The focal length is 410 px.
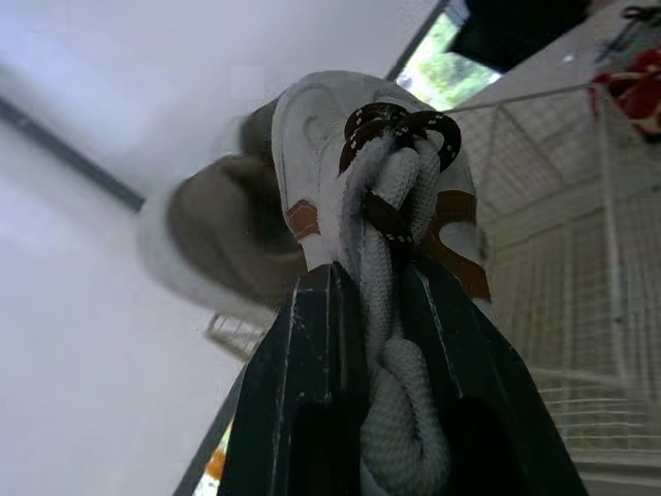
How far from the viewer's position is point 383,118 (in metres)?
0.092

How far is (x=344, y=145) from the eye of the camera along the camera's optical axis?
3.72 inches

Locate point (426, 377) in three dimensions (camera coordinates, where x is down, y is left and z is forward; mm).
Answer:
(21, -15, 63)

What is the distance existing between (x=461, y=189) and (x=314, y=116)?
0.056 metres

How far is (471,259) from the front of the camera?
97 mm

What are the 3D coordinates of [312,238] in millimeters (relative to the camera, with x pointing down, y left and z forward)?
(-2, 5, 108)

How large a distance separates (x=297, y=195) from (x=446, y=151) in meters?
0.050

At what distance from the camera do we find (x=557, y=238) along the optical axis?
0.411 m

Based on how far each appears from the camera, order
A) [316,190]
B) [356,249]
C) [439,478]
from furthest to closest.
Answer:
[316,190] > [356,249] > [439,478]

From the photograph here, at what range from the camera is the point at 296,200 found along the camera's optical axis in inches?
4.96

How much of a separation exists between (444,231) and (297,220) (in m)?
0.044

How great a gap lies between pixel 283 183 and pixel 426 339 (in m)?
0.085

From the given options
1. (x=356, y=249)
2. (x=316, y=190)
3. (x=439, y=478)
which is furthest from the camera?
(x=316, y=190)

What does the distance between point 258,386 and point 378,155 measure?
4.9cm

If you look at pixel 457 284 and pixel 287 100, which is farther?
pixel 287 100

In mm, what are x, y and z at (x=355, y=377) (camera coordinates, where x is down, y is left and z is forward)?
(20, -4, 61)

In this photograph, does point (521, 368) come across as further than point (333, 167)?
No

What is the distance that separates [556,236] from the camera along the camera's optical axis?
414mm

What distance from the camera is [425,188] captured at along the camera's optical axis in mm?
87

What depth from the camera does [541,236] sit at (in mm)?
428

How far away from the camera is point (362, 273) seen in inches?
3.03

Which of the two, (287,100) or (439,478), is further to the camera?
(287,100)
